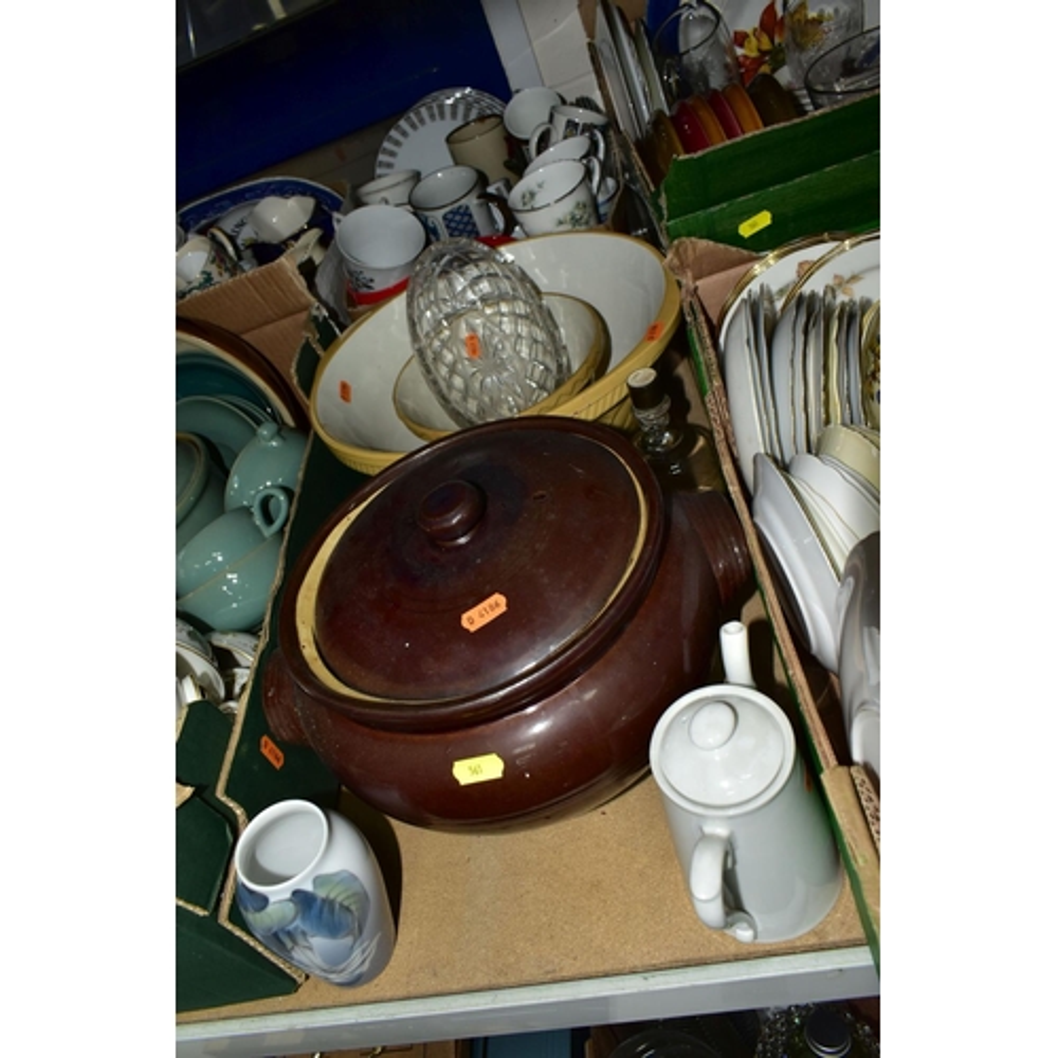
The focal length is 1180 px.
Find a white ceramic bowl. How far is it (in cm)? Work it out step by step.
Location: (555, 269)
Endpoints: (309, 413), (673, 278)
Apparent size = √((673 − 309)² + (413 − 278)²) = 388 px
Physical size ≈ 37.0 cm
Distance from the camera = focal length × physical size ÷ apparent size = 1180 × 37.0 ÷ 388 = 112.5 cm
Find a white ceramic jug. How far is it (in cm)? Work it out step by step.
Location: (743, 809)
Endpoints: (722, 631), (781, 936)
Apparent size = √((781 − 722)² + (936 − 631)²) = 311 px
Physical size ≈ 18.3 cm
Distance from the camera = focal length × physical size ÷ apparent size = 1180 × 18.3 ÷ 311 = 69.4 cm
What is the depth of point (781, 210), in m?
1.02
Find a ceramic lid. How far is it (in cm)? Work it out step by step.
Location: (489, 566)
Endpoints: (324, 663), (646, 472)
Apparent size = √((646 − 324)² + (663 − 472)²) = 374 px
Physical size ≈ 23.7 cm
Distance from the camera = focal length × physical size ÷ apparent size = 1180 × 23.7 ÷ 374 = 74.8 cm
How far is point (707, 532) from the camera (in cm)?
79.9
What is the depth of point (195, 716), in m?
0.82
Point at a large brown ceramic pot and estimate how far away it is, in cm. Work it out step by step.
Location: (500, 625)
Endpoints: (276, 735), (733, 511)
Apparent size = √((733 − 276)² + (735 − 511)²) = 509 px
Physical size ≈ 32.0 cm
Distance from the camera = focal length × physical size ÷ apparent size = 1180 × 32.0 ÷ 509 = 74.2 cm
